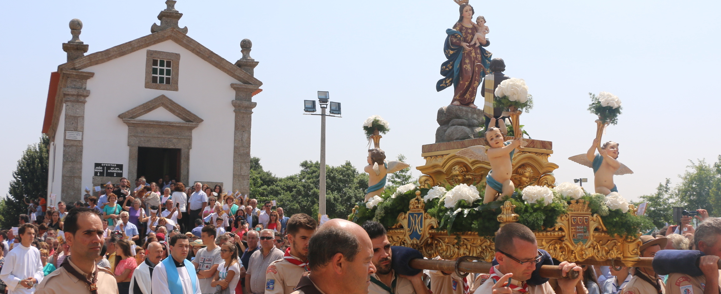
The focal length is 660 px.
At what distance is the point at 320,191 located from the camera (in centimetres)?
2298

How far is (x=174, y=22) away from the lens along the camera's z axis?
25652 mm

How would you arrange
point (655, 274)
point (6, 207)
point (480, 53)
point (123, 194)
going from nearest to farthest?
point (655, 274)
point (480, 53)
point (123, 194)
point (6, 207)

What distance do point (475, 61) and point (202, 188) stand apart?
50.7ft

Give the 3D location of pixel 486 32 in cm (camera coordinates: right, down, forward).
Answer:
(163, -148, 856)

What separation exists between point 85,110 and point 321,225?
74.0 ft

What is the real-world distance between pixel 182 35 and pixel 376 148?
1875cm

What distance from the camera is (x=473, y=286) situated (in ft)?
16.0

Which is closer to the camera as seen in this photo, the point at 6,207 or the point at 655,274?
the point at 655,274

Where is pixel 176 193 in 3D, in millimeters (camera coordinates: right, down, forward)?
(-5523, 1401, 19807)

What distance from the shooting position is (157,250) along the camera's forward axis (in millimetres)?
7867

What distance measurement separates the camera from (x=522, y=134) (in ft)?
22.4

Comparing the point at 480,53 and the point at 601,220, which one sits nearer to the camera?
the point at 601,220

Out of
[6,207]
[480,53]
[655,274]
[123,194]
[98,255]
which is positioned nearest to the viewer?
[98,255]

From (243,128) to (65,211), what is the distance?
762 cm

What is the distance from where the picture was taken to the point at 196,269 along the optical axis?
1053 cm

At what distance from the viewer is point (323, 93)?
23725mm

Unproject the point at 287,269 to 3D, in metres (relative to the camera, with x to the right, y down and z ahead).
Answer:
(-0.60, 1.00, 5.36)

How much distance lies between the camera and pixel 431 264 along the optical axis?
5415 millimetres

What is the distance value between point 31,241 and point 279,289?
6.80 m

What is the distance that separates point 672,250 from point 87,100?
21972mm

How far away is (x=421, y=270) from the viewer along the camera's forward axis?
5.50 m

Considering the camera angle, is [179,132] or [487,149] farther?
[179,132]
